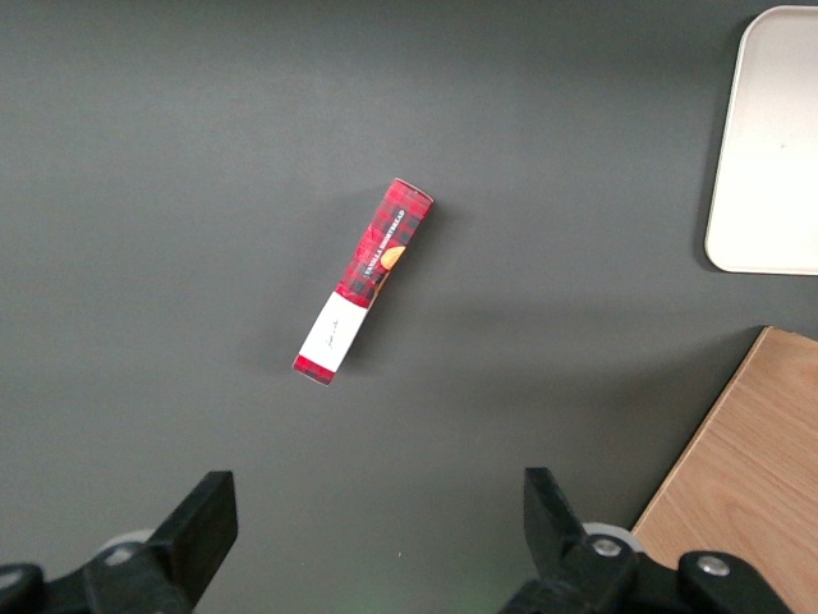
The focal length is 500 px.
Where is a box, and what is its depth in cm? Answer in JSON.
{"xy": [363, 282], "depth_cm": 47.4}
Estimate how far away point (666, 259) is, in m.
0.554
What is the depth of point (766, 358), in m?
0.548
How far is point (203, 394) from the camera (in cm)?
58.4
